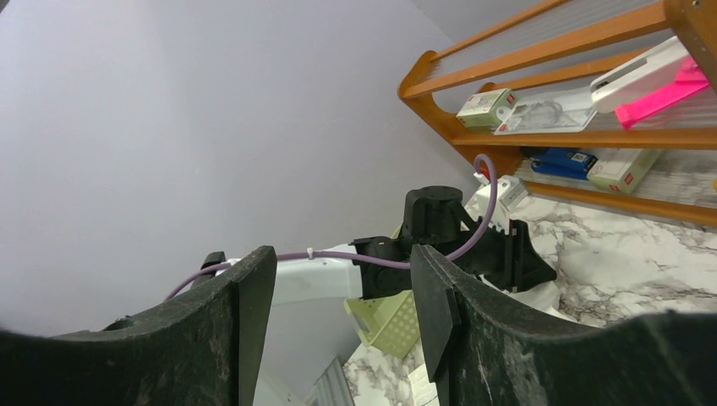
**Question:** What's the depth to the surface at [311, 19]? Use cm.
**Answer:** 73.8 centimetres

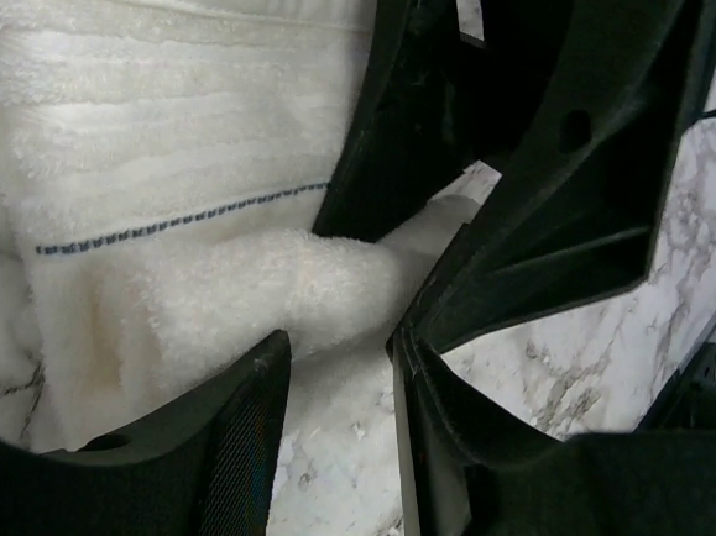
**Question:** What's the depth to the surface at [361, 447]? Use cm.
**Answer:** 21.6 centimetres

